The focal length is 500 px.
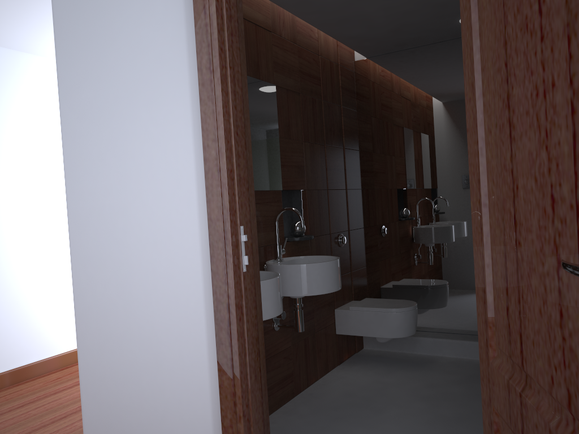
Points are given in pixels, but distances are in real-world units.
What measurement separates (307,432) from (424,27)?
2662 millimetres

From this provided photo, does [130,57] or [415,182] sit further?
[415,182]

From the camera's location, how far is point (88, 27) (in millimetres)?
1802

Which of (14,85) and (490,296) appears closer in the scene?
(490,296)

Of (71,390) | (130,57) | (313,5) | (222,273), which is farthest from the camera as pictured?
(71,390)

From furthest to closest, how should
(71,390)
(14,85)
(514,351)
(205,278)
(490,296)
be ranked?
(14,85) > (71,390) > (205,278) > (490,296) > (514,351)

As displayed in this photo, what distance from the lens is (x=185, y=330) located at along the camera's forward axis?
1639 millimetres

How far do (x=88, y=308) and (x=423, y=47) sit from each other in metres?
3.07

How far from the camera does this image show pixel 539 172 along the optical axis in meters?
0.74

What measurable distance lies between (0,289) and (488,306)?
11.8 feet

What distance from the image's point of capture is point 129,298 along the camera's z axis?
1.77 m

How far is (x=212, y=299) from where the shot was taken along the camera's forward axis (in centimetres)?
158

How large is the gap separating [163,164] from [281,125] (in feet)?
4.98

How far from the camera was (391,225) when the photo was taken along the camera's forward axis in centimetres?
400

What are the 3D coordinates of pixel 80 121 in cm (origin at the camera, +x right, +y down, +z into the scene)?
(-77, -35, 185)

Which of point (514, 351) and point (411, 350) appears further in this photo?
point (411, 350)

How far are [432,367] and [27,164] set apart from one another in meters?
3.33

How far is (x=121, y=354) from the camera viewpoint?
70.9 inches

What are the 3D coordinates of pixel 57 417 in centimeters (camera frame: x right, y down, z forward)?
(-138, 119, 298)

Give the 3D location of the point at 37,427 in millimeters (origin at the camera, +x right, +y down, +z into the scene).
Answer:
(-1435, 1200, 2856)

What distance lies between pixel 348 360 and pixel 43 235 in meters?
2.53

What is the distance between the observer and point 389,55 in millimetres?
3931

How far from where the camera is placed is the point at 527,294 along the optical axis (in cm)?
82
